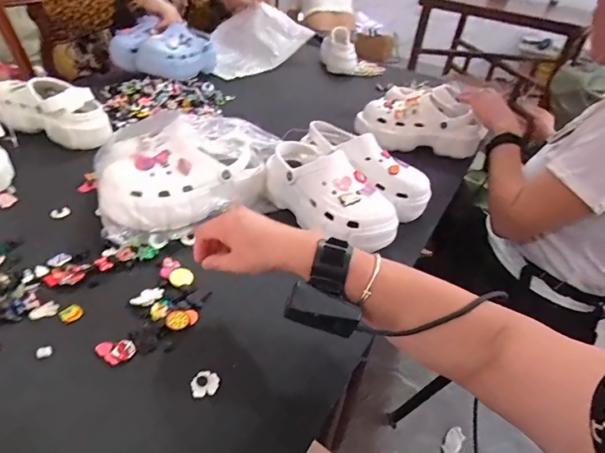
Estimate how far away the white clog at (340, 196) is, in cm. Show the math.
Endpoints: (266, 169), (398, 218)
True size: about 22.4 cm
Size in the image = sqrt((398 - 266)^2 + (218 - 169)^2) = 141 px
Focal length: about 390 px
Depth = focal length * true size / size in the image = 390 * 22.4 / 141 = 62.0 cm
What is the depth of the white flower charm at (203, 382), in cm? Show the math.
Endpoints: (190, 384), (220, 384)
True size: about 3.2 cm
Size in the image = 220 - 190 = 30 px
Depth = focal length * true size / size in the image = 390 * 3.2 / 30 = 41.6 cm
